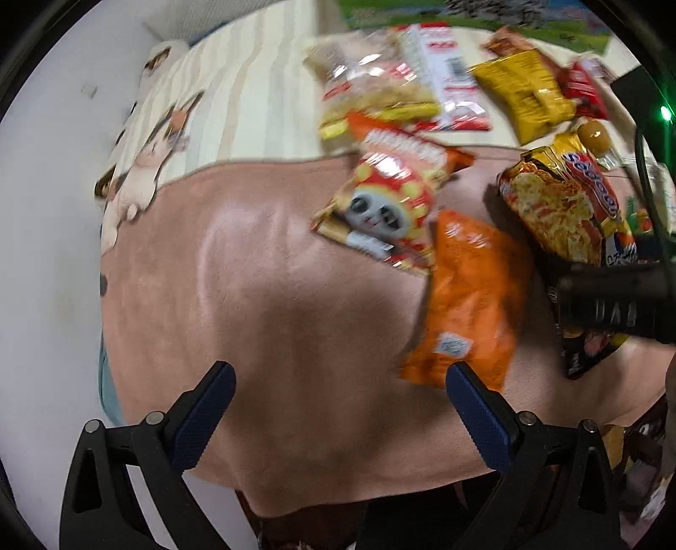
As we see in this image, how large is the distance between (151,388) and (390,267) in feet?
0.939

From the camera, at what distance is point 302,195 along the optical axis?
19.6cm

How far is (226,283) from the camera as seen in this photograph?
0.662ft

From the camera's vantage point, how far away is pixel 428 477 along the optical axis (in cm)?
17.3

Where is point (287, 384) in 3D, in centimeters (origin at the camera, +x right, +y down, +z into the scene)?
(-3.6, 7.4, 18.8)

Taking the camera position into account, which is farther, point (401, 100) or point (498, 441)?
point (401, 100)

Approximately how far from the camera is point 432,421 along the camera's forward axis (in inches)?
6.60

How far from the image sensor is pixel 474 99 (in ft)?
0.525

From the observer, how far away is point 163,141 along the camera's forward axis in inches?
8.93

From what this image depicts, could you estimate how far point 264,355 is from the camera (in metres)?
0.193

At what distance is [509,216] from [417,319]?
10.8 centimetres

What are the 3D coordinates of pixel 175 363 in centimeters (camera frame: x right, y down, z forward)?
(-15.9, 7.6, 21.7)

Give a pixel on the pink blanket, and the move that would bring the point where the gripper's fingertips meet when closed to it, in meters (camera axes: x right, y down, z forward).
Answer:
(262, 305), offset (-0.055, -0.021, 0.066)

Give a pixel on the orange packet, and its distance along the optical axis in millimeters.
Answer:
(467, 296), 156 millimeters

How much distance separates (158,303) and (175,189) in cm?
11.9

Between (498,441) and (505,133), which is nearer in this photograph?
(498,441)

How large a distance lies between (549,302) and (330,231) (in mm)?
182

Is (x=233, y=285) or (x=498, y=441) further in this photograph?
(x=233, y=285)

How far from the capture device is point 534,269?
0.518 ft
